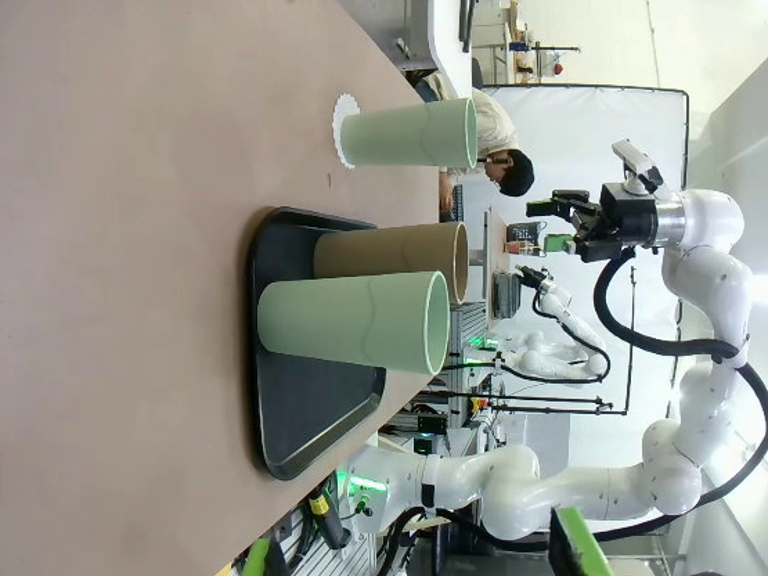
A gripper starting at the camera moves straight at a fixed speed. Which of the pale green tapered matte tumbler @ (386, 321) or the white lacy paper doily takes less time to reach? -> the pale green tapered matte tumbler
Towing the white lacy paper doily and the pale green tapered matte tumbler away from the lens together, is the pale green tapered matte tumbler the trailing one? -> yes
